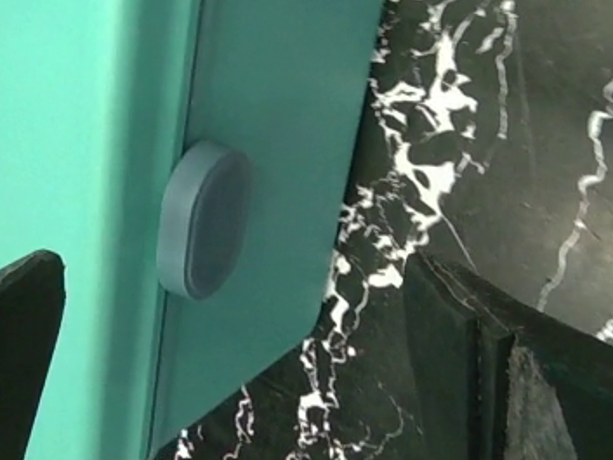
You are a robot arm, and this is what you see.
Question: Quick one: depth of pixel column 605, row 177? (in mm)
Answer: 255 mm

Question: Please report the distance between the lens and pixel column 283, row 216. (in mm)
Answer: 260 mm

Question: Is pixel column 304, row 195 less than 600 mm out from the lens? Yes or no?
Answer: yes

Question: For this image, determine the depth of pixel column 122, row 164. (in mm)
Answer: 174 mm

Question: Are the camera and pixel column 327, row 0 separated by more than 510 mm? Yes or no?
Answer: no

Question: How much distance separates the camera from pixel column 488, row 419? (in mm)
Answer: 99 mm

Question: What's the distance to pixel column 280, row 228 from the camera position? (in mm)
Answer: 260 mm

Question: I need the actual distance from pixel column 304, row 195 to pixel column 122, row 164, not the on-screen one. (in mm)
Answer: 107 mm

